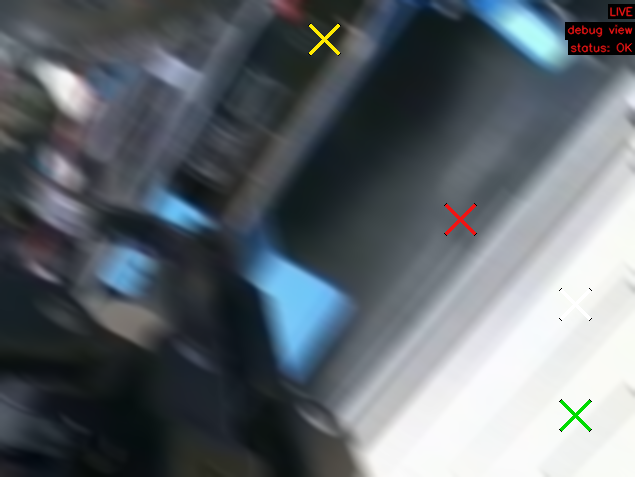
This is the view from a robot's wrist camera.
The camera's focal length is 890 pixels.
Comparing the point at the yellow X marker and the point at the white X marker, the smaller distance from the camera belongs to the point at the yellow X marker.
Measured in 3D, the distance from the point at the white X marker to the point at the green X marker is 0.058 metres.
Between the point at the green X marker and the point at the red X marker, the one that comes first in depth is the point at the red X marker.
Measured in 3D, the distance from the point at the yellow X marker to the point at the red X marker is 0.056 metres.
